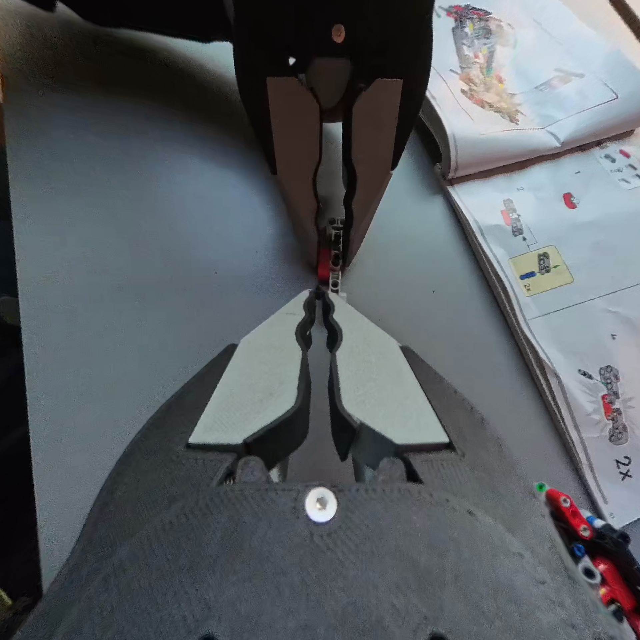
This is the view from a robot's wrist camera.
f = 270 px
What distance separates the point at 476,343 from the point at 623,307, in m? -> approximately 0.107 metres
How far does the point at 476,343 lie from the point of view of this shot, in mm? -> approximately 188 millimetres
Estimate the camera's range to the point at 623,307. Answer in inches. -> approximately 7.4 inches
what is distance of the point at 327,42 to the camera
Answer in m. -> approximately 0.120 metres
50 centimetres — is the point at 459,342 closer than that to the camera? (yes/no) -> yes
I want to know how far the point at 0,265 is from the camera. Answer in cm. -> approximately 20.6 centimetres
